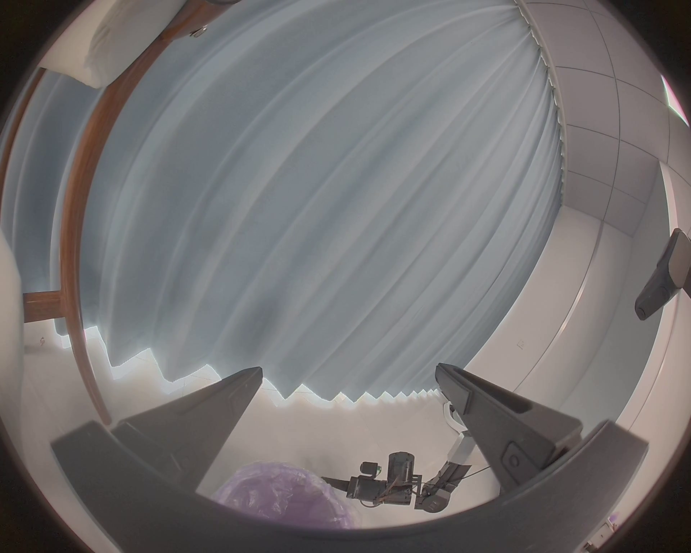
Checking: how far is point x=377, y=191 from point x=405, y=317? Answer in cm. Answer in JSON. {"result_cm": 48.5}
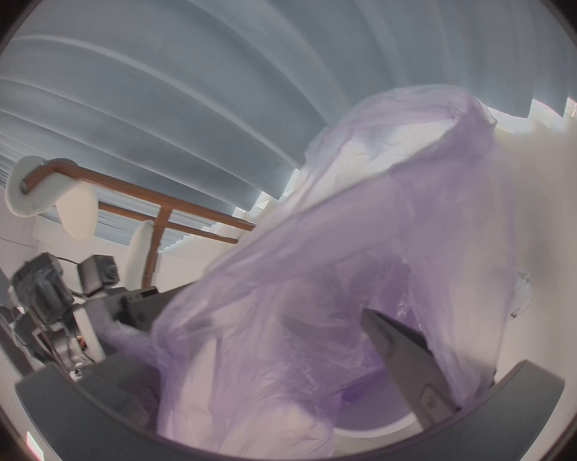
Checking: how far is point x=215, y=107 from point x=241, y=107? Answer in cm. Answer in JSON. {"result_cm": 5.7}
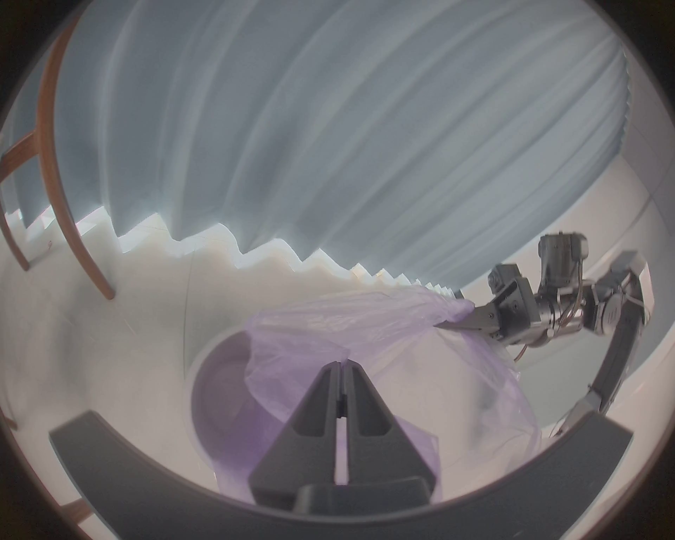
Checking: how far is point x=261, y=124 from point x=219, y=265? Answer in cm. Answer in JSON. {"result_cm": 39.1}
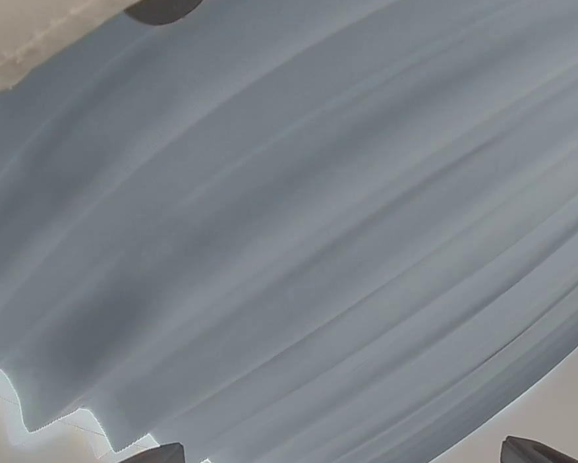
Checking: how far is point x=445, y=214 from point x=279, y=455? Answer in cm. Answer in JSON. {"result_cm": 92.6}
